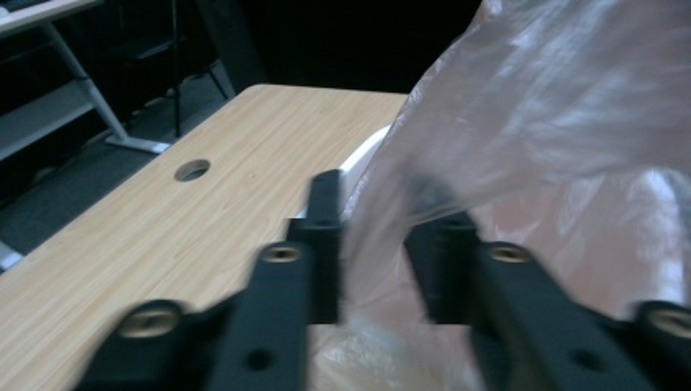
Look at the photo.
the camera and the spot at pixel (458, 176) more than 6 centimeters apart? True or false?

True.

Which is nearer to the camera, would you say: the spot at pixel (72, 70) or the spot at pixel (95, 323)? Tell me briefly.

Looks like the spot at pixel (95, 323).

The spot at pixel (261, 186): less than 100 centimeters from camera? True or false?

True.

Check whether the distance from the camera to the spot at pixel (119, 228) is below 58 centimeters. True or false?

True.

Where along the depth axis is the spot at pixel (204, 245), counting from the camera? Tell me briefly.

Approximately 36.9 centimeters.

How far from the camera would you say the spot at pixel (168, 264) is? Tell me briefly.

The spot at pixel (168, 264) sits about 35.5 centimeters away.

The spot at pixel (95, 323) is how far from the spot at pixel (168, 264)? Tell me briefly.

It's about 7.6 centimeters.

